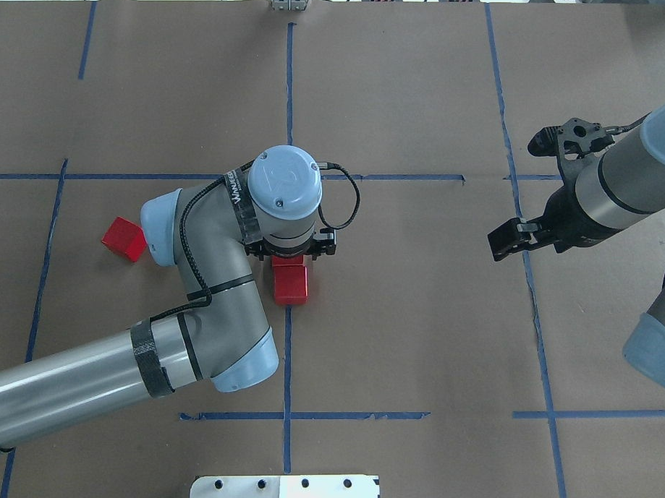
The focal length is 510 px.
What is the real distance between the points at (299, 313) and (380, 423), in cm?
20.6
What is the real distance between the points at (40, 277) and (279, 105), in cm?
51.1
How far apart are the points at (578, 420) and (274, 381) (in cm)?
46.0
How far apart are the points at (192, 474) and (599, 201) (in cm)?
62.8
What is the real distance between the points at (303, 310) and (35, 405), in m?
0.427
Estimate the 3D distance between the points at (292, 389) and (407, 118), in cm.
52.8
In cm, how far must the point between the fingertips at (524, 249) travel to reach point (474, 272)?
15.0
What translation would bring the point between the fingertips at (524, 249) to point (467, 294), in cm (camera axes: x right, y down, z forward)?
-3.7, 7.6, 12.8
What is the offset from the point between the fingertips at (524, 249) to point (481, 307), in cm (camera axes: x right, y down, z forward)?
-1.6, 9.7, 12.3
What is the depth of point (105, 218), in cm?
86.2
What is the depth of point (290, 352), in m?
0.789
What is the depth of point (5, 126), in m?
0.930
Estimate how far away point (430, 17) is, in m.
1.028
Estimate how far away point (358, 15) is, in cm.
102.8
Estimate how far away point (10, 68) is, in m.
0.975
